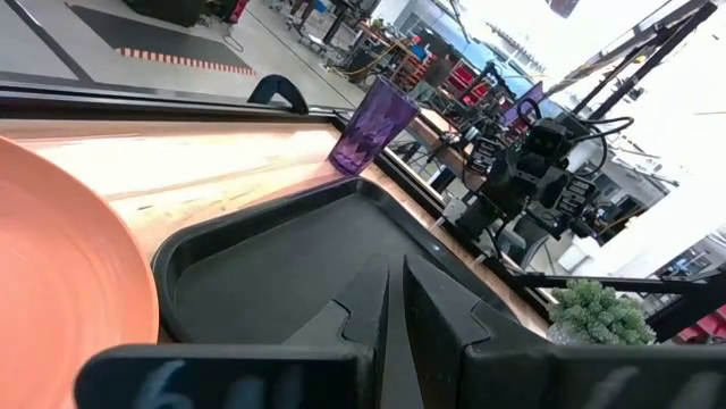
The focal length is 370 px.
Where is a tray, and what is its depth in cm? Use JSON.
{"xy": [253, 267], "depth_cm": 32.0}
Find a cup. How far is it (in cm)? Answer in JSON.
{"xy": [387, 111], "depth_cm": 58.0}
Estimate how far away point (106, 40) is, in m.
2.12
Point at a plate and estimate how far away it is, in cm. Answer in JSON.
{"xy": [79, 307], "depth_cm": 20.9}
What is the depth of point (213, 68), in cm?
279.5
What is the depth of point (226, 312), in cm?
26.8
